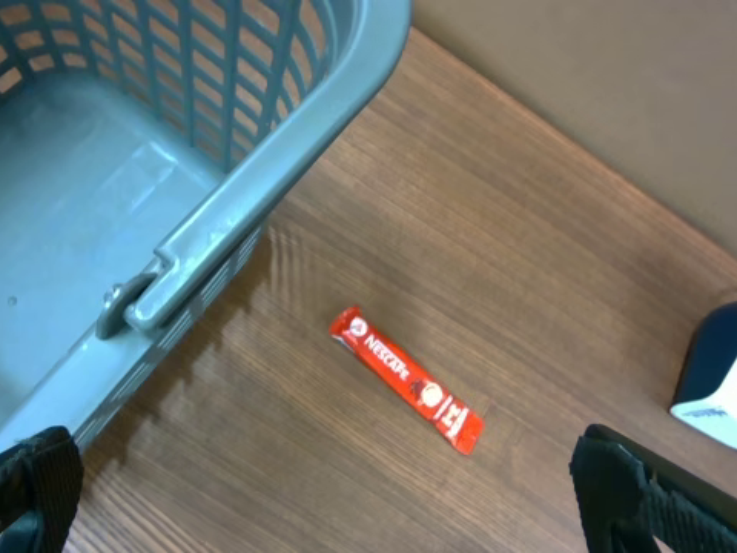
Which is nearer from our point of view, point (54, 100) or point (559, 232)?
point (54, 100)

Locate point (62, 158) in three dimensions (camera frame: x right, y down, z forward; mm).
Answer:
(-246, -94, 380)

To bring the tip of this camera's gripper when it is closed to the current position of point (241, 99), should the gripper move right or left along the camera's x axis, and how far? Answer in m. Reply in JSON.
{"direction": "left", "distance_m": 0.075}

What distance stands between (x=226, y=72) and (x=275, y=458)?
28.4 cm

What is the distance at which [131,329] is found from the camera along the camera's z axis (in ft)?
0.432

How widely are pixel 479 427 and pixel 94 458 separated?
31.0 centimetres

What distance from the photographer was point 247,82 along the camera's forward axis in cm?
29.0

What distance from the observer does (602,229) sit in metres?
0.517

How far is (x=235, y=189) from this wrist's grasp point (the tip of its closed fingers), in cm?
7.8

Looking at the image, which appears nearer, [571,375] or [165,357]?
[165,357]

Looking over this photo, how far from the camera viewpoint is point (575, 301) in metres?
0.488

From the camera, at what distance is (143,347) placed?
0.133 meters

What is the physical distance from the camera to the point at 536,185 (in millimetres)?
513

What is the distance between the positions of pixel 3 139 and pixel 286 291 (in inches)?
10.04

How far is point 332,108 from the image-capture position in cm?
15.6

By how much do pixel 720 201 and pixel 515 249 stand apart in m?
0.203

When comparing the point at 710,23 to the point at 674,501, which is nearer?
the point at 674,501

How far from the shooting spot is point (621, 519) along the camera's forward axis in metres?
0.085

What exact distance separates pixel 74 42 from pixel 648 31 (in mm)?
449

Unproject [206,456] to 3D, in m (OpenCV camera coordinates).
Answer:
(-0.127, 0.141, 0.378)

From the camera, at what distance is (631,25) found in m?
0.412

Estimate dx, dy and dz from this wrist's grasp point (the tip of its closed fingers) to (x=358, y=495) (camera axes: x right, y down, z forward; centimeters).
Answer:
(0.0, 14.1, 30.2)

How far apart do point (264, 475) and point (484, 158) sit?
35.8 centimetres

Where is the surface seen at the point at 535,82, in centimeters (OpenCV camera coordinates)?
(16.5, -19.3, 50.9)

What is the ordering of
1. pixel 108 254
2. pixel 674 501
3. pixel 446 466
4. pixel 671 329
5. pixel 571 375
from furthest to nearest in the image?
pixel 671 329 → pixel 571 375 → pixel 446 466 → pixel 108 254 → pixel 674 501

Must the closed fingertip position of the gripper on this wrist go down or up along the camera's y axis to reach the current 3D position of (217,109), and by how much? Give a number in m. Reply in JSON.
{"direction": "up", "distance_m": 0.148}

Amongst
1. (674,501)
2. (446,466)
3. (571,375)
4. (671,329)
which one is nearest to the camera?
(674,501)
